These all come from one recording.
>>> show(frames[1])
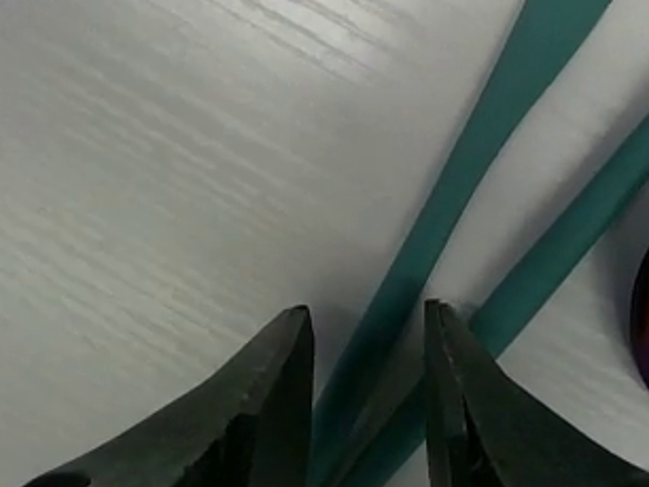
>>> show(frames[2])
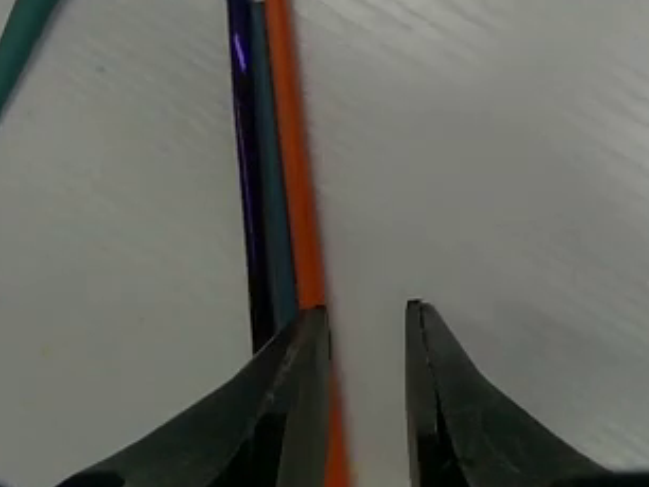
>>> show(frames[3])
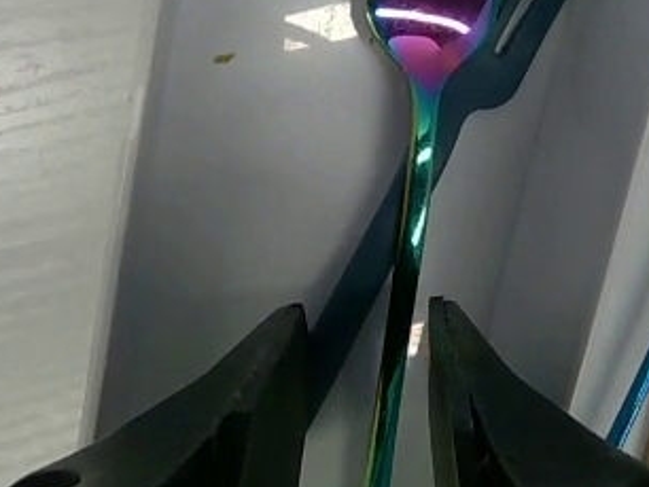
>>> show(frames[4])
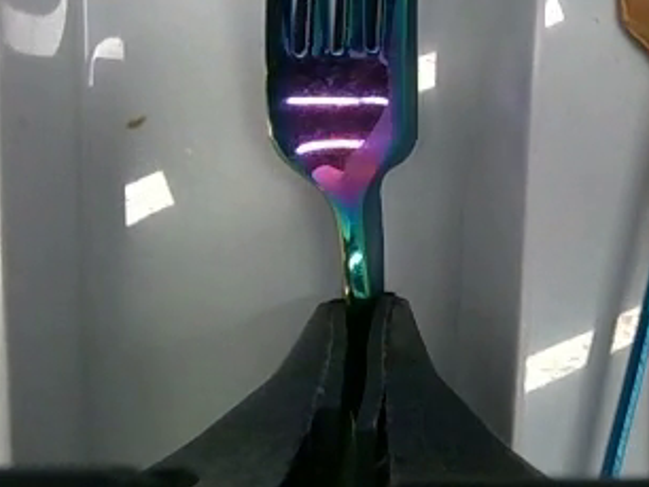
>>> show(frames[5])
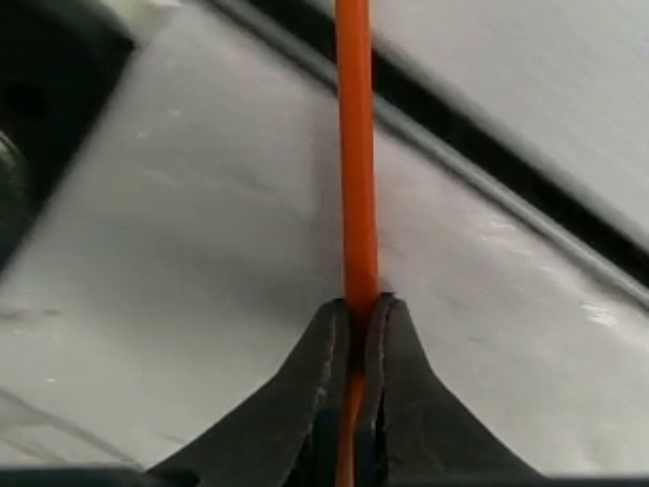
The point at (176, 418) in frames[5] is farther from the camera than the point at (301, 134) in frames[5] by 3 centimeters.
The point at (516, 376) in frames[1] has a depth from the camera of 15 centimeters.
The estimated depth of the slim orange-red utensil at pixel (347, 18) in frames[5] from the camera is 12 centimeters.
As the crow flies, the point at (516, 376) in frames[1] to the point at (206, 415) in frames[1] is 8 centimeters.
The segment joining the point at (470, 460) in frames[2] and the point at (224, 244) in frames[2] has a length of 12 centimeters.
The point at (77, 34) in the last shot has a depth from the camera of 12 centimeters.
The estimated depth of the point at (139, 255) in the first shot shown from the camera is 16 centimeters.
